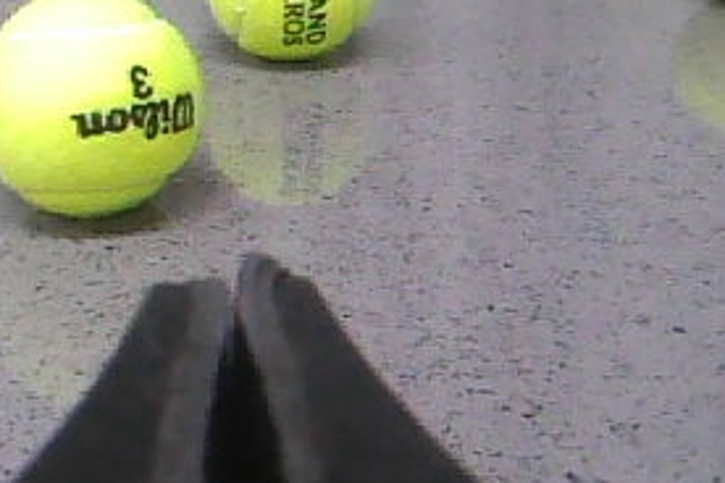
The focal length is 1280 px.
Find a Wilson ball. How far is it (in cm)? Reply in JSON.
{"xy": [87, 82], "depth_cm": 36.2}
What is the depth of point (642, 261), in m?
0.363
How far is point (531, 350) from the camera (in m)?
0.319
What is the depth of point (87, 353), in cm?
32.1
